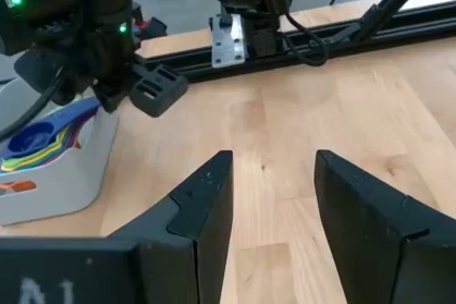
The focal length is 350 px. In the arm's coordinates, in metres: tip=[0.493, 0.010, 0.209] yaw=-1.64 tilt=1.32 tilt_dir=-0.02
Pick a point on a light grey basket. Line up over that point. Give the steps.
Light grey basket: at (44, 183)
Going straight down, the gripper lands: below the image
Error right in the image ≈ -0.234 m
Error up in the image ≈ 0.163 m
Image right, in the arm's axes = (cos(yaw), sin(yaw)) = (cos(-1.64), sin(-1.64)) = (-0.069, -0.998)
Image up, in the arm's axes = (-sin(yaw), cos(yaw)) = (0.998, -0.069)
Move = error right * image right + error up * image up = -0.234 * (-0.069, -0.998) + 0.163 * (0.998, -0.069) = (0.179, 0.222) m
New position = tip + move = (0.493, 0.010) + (0.179, 0.222) = (0.672, 0.232) m
Length of the move = sqrt(0.179^2 + 0.222^2) = 0.285 m
Lined up to begin with (within 0.02 m)? 0.285 >= 0.02, so no
